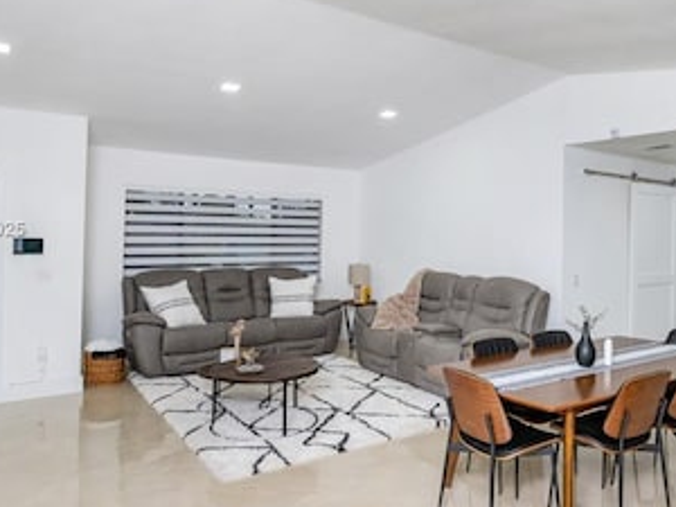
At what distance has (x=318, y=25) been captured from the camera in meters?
4.41

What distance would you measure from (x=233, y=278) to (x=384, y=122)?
2.44 meters

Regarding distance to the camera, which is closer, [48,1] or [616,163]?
[48,1]

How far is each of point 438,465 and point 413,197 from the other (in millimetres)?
4067

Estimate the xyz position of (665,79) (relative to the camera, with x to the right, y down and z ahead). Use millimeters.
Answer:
(2594, -1377, 4579)

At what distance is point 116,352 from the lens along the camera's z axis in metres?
6.42

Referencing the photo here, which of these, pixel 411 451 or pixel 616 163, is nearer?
pixel 411 451

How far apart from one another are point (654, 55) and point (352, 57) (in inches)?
89.2

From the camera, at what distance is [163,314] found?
672 centimetres

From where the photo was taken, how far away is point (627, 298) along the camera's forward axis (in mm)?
5972

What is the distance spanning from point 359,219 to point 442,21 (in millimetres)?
4999

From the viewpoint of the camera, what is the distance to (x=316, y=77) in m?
5.32

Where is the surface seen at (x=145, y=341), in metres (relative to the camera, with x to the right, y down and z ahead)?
(-1.75, 0.82, 6.52)

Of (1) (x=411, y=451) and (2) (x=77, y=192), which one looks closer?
(1) (x=411, y=451)

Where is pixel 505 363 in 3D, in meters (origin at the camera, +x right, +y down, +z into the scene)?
(1.01, 0.66, 3.68)

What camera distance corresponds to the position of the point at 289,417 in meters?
5.06

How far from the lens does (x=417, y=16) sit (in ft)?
12.2

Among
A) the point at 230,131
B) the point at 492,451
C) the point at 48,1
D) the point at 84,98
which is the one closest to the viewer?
the point at 492,451

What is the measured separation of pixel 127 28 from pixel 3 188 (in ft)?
7.25

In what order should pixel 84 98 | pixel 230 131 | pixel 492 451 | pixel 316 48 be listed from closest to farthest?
1. pixel 492 451
2. pixel 316 48
3. pixel 84 98
4. pixel 230 131

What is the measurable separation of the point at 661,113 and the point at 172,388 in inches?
190

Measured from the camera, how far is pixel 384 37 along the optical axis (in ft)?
15.2

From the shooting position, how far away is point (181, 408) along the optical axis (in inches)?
214
